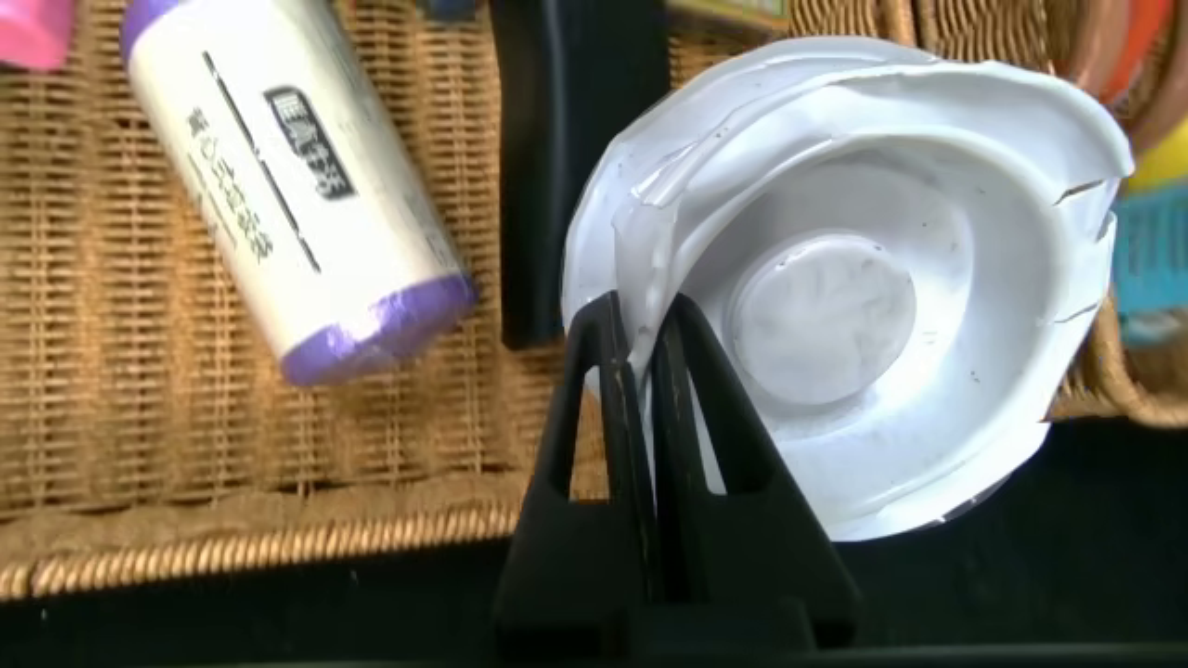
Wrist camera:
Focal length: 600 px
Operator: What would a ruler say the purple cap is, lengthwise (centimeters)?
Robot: 6.0 cm.
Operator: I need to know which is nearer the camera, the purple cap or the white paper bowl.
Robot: The white paper bowl.
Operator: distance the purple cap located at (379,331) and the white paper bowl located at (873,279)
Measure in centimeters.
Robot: 12.4 cm.
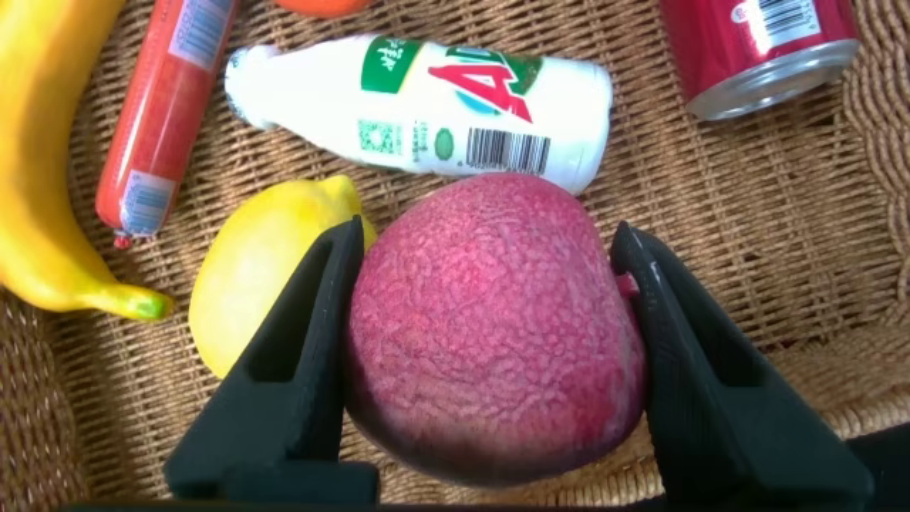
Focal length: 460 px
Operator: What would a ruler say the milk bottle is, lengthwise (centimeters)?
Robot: 14.7 cm.
